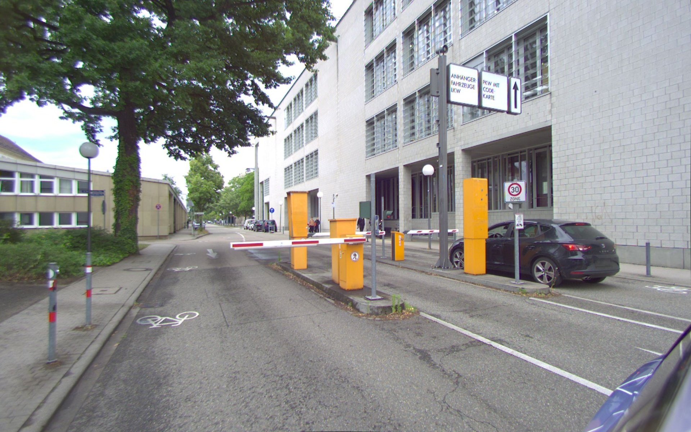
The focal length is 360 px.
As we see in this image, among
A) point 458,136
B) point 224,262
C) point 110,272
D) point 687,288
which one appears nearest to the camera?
point 687,288

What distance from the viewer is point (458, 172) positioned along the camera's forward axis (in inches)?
713

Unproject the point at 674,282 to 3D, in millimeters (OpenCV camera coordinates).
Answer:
(7547, 1543, 8071)

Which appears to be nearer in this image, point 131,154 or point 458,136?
point 131,154

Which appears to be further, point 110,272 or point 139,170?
point 139,170

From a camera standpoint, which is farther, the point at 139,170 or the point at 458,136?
the point at 458,136

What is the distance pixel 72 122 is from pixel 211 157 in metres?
30.5

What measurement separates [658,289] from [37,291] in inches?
496

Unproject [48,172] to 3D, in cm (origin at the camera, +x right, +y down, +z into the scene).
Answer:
(-2340, -303, 2855)

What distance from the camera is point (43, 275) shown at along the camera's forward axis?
27.0 ft

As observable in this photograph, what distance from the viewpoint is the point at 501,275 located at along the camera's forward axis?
805 cm

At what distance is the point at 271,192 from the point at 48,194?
3478cm

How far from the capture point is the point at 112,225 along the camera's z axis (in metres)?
14.8

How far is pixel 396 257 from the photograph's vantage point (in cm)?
1149

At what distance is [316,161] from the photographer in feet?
134

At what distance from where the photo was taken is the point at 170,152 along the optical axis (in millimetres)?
21256

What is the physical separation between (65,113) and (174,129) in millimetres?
4849

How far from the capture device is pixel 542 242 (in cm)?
757

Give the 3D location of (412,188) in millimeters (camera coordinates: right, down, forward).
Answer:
(5534, -1734, 27524)

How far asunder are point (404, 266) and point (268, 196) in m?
55.2

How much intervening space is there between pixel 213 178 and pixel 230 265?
38318mm

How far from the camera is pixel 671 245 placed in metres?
10.0

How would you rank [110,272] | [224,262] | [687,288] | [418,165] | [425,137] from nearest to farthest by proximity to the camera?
1. [687,288]
2. [110,272]
3. [224,262]
4. [425,137]
5. [418,165]
